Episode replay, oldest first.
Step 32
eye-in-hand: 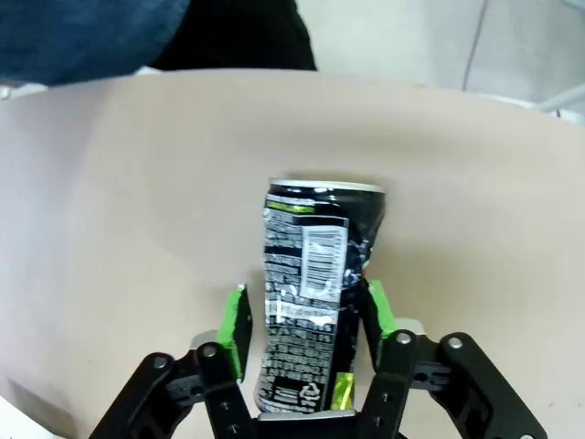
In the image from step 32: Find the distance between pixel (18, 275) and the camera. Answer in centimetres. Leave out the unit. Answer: 22.0
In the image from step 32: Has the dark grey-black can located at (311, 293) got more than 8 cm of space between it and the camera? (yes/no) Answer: Yes.
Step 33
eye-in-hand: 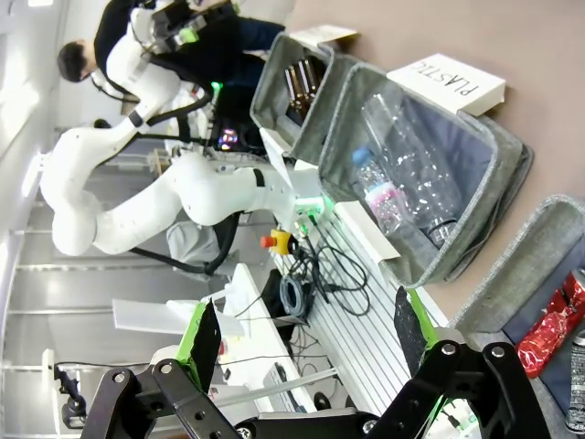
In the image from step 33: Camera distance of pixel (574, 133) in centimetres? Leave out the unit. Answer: 27.2
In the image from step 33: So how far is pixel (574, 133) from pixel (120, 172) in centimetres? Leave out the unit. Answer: 498.9
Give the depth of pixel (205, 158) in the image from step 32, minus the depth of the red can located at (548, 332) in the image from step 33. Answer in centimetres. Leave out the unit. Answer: -9.3
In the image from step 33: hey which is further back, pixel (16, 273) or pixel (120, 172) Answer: pixel (120, 172)
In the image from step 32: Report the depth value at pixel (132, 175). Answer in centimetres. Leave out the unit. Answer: 18.6
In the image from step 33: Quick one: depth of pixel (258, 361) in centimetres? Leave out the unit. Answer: 104.4
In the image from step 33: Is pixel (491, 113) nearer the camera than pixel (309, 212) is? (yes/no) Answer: Yes.
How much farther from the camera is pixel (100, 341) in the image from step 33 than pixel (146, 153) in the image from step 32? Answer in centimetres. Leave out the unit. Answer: 246.5
